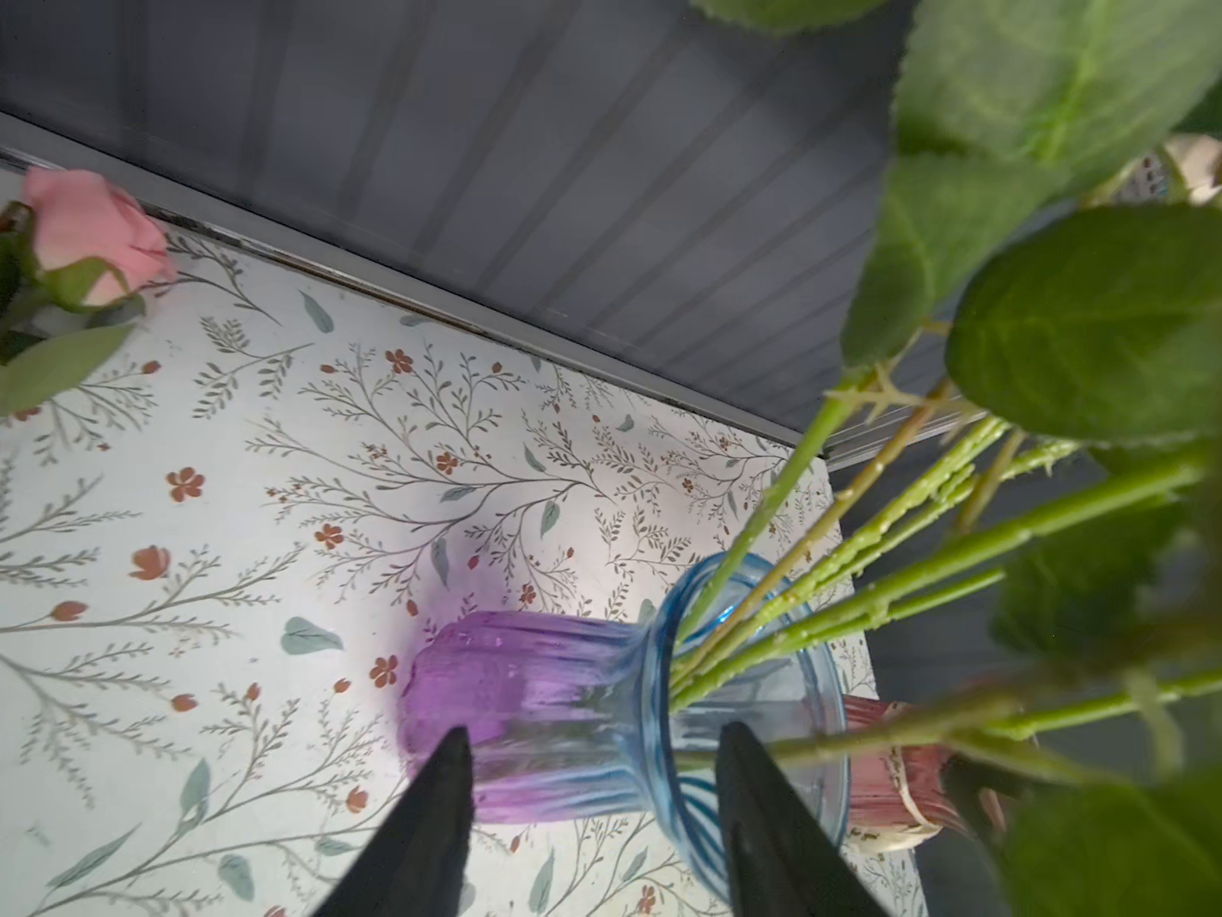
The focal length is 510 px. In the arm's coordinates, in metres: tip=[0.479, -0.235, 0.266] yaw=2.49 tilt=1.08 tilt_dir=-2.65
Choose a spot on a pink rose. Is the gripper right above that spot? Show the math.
Pink rose: pixel (92, 221)
Where the gripper would land: (590, 757)
Error right in the image ≈ -0.147 m
Error up in the image ≈ 0.210 m
Image right, in the arm's axes = (cos(yaw), sin(yaw)) = (cos(2.49), sin(2.49)) = (-0.795, 0.606)
Image up, in the arm's axes = (-sin(yaw), cos(yaw)) = (-0.606, -0.795)
Move = error right × image right + error up × image up = -0.147 × (-0.795, 0.606) + 0.210 × (-0.606, -0.795) = (-0.010, -0.256) m
Target = tip + move = (0.479, -0.235) + (-0.010, -0.256) = (0.469, -0.491) m
Length of the move = √((-0.010)² + (-0.256)²) = 0.256 m
Lined up (within 0.02 m)? 0.256 ≥ 0.02, so no
